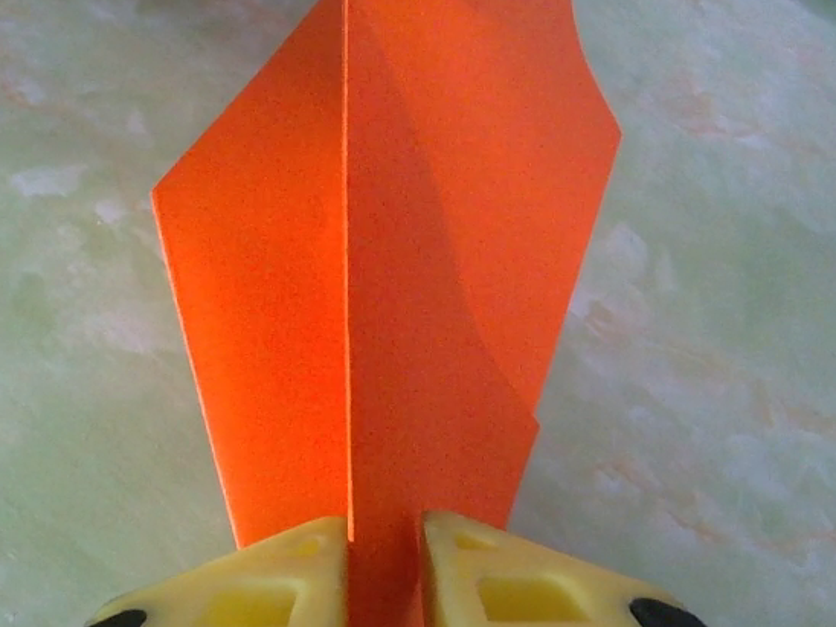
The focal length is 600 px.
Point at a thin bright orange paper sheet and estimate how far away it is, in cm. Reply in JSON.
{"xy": [408, 77], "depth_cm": 11.2}
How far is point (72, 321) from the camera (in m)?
0.118
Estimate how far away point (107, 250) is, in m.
0.125
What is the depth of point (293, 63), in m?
0.158
